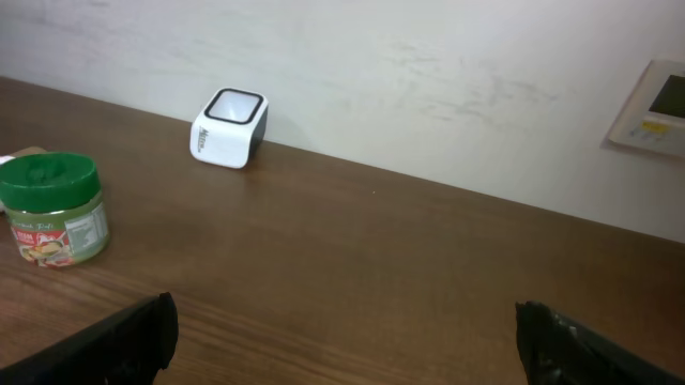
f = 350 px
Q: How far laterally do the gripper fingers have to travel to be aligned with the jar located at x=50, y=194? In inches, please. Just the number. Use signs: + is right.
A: -9.1
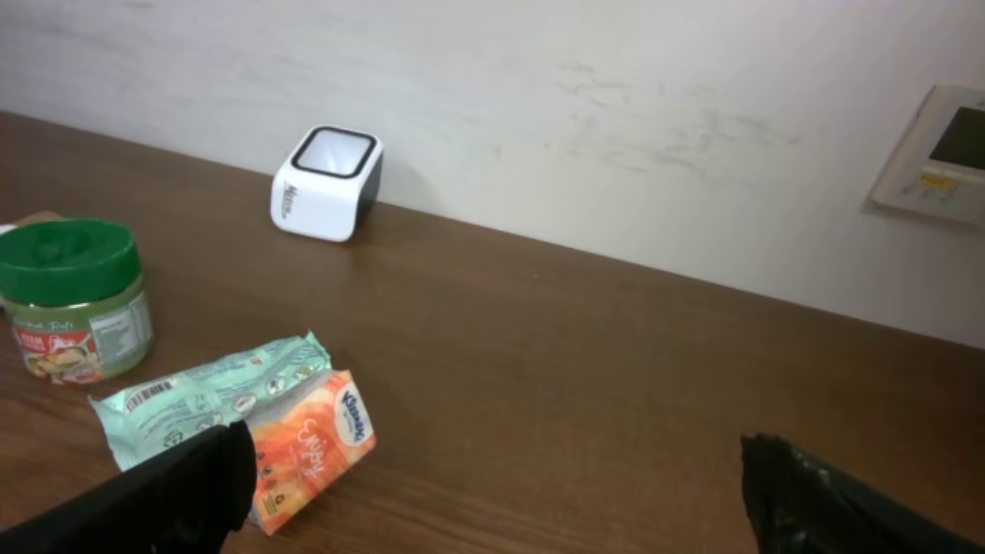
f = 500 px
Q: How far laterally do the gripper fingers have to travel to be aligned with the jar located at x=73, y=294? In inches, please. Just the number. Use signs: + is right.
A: -9.2
